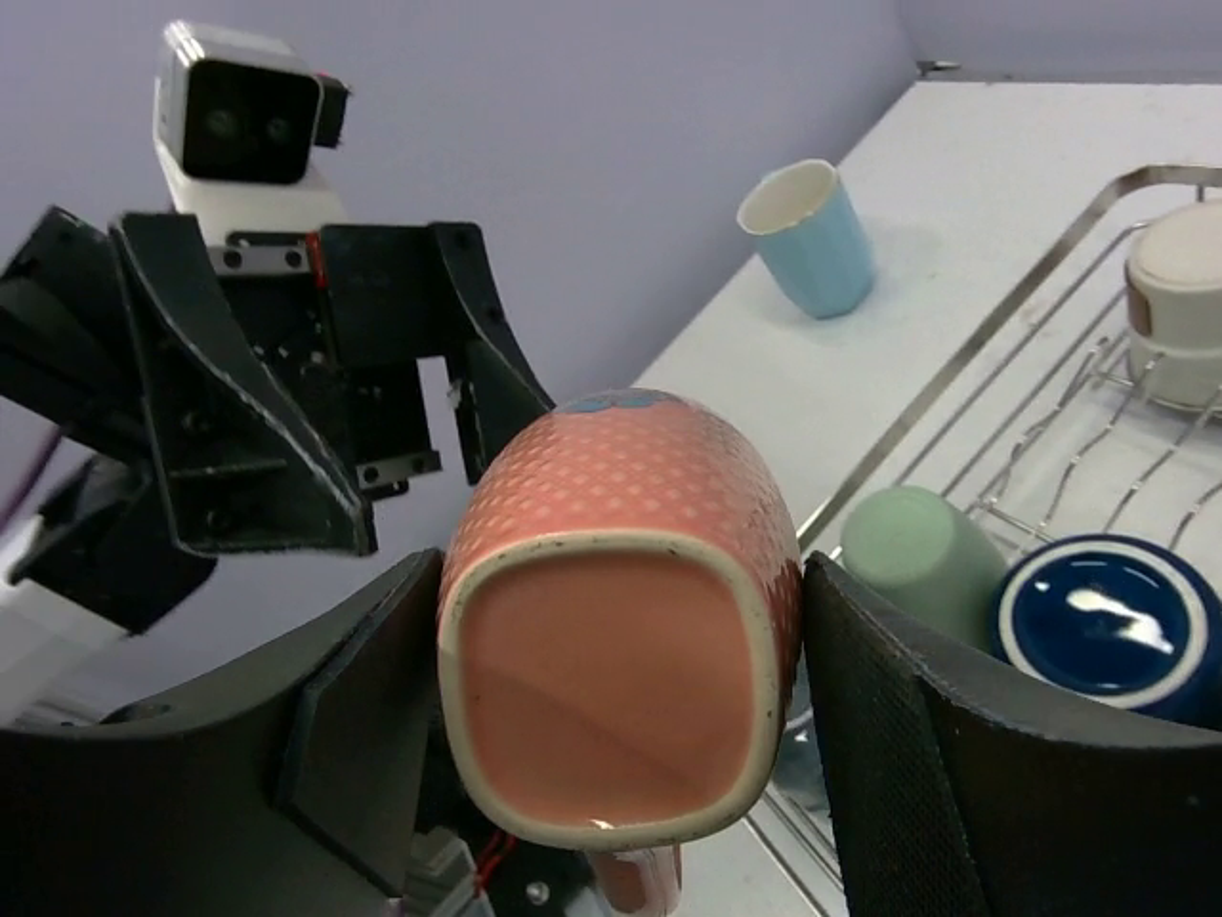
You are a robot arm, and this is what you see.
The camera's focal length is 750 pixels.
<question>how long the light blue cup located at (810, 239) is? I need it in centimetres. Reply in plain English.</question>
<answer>Roughly 12.9 cm.</answer>
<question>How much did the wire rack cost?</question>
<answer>Can't tell from the photo.</answer>
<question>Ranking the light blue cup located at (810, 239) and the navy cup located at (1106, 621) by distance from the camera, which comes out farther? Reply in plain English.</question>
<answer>The light blue cup sits farther back.</answer>
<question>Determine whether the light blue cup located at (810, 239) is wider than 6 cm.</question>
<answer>yes</answer>
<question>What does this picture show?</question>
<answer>A black gripper holds a pink patterned cup with its base facing the camera, beside a wire rack of cups on a white table, with another robot arm on the left.</answer>
